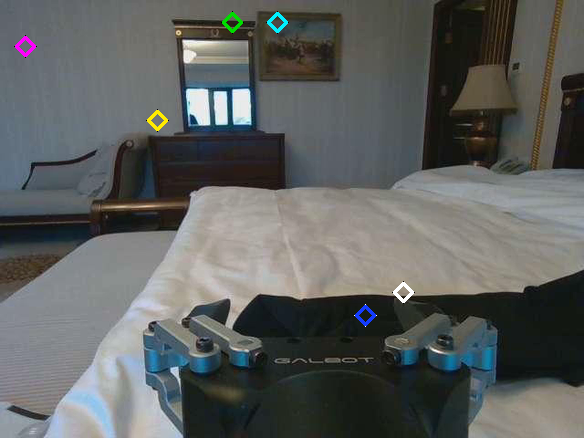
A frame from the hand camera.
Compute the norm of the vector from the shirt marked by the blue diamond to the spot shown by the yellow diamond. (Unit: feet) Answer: 11.4 feet
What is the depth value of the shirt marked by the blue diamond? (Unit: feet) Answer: 1.6 feet
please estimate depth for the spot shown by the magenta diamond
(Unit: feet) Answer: 10.3 feet
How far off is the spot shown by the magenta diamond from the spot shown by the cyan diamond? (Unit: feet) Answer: 7.4 feet
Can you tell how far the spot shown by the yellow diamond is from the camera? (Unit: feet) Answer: 11.3 feet
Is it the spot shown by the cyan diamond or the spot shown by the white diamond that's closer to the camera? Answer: the spot shown by the white diamond
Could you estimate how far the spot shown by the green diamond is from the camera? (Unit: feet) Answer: 10.8 feet
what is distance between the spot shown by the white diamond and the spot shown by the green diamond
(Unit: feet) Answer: 11.2 feet
